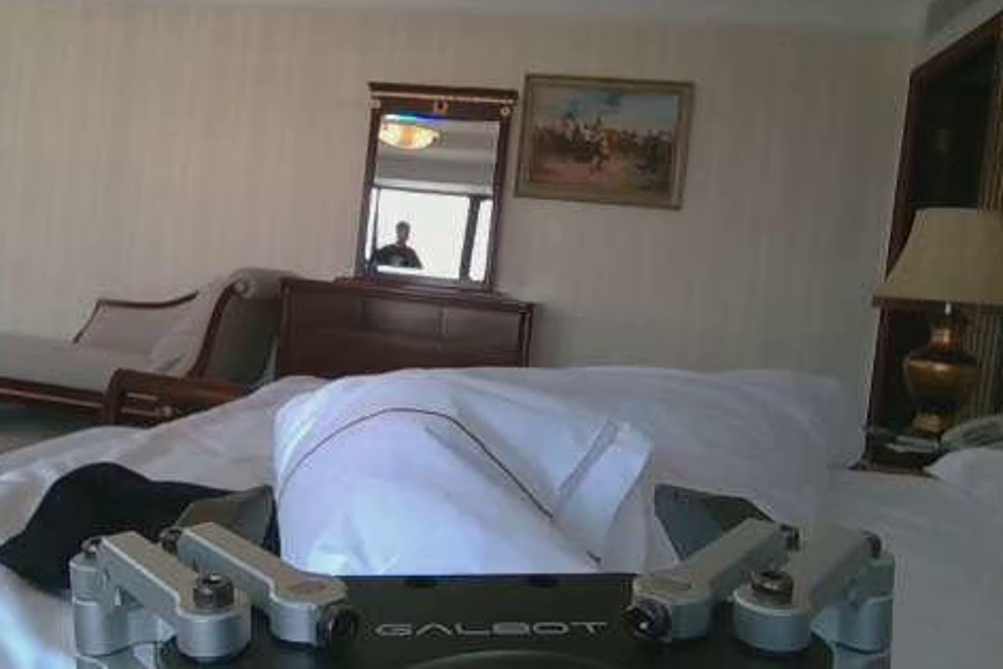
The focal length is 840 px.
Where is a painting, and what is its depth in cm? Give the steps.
Location: (602, 141)
Edge pixels: (520, 133), (685, 145)
Size in pixels = √((685 − 520)² + (145 − 133)²) = 165 px
Real size ≈ 77.9 cm
Depth = focal length × real size ÷ size in pixels = 840 × 77.9 ÷ 165 = 396.6 cm
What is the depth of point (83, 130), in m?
4.50
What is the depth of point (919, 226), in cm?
261.2
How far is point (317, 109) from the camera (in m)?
4.27
